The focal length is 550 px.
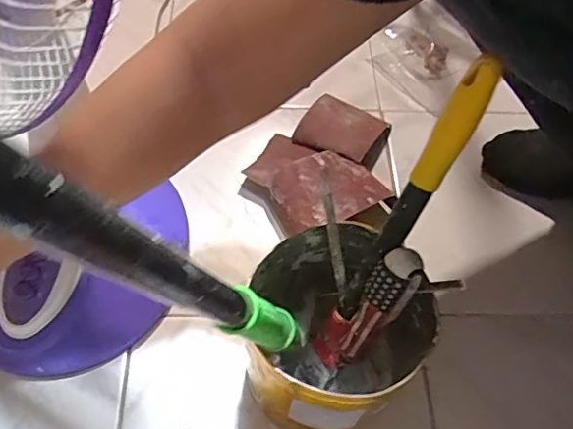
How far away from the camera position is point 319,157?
65.9 cm

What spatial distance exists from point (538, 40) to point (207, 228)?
384 millimetres

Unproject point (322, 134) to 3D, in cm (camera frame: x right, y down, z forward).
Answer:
(4.6, -10.3, 69.4)

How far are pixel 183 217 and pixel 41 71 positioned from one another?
0.911ft

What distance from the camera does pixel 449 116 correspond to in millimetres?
381

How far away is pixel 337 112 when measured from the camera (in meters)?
0.726

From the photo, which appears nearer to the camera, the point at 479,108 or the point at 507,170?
the point at 479,108

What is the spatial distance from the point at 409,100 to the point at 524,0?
0.422 meters

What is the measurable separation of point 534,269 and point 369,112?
29.4 centimetres

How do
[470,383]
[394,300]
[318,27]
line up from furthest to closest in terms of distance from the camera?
[470,383] → [394,300] → [318,27]

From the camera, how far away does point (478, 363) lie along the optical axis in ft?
1.992

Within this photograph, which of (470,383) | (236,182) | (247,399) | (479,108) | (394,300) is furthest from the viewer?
(236,182)

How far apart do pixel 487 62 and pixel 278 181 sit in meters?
0.316

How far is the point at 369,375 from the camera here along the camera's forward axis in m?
0.555

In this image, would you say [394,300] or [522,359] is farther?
[522,359]

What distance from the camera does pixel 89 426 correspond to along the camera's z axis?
0.515m

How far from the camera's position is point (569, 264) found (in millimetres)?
648

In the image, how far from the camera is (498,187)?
69.0 cm

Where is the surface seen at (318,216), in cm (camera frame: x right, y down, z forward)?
(3.6, 0.2, 60.3)

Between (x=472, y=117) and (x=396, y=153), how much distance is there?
1.088 feet

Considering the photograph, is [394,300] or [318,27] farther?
[394,300]

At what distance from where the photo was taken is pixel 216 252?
617 millimetres

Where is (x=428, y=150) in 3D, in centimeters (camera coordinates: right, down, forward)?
(10.2, -4.6, 39.5)
